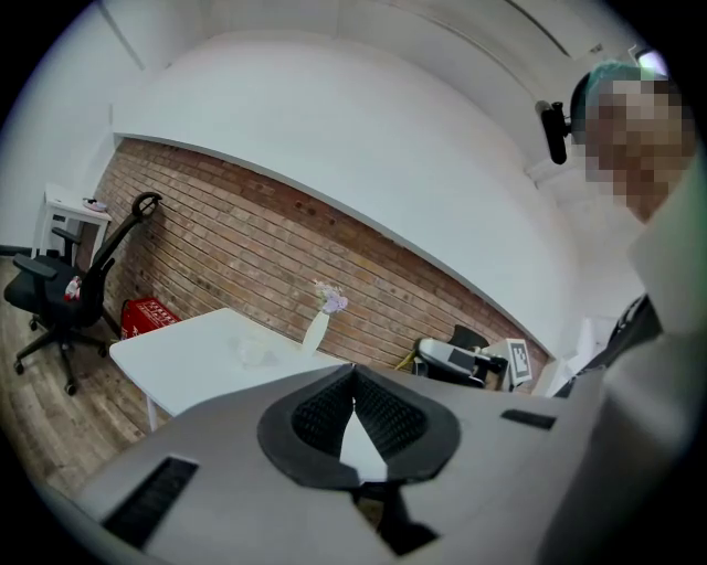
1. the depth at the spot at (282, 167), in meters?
~0.646 m
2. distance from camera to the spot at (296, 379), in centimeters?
~8.4 cm
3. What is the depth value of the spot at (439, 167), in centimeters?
~79.4 cm
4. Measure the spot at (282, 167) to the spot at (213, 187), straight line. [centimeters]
~48.2 cm
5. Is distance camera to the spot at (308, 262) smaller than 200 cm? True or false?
True
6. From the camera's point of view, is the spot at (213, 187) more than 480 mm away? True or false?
True
